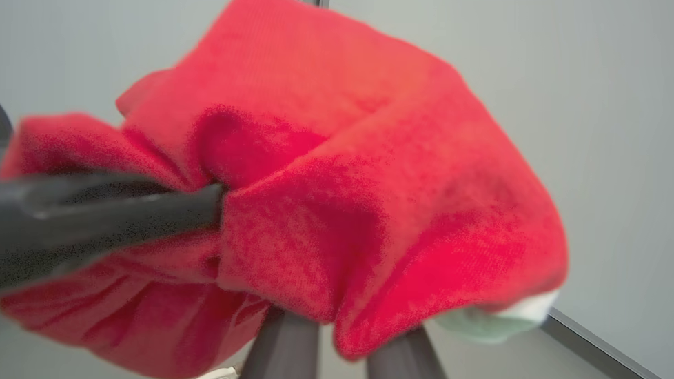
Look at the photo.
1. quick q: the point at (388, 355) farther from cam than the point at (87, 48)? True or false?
False.
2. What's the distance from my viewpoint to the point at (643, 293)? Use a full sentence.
The point at (643, 293) has a depth from the camera of 48 cm.
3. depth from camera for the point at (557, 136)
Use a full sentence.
The distance from the camera to the point at (557, 136) comes out to 48 cm.
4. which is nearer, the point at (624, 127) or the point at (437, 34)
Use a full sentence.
In the depth comparison of the point at (624, 127) and the point at (437, 34), the closer one is the point at (624, 127).
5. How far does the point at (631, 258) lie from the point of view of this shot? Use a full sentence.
The z-distance from the camera to the point at (631, 258) is 47 cm.
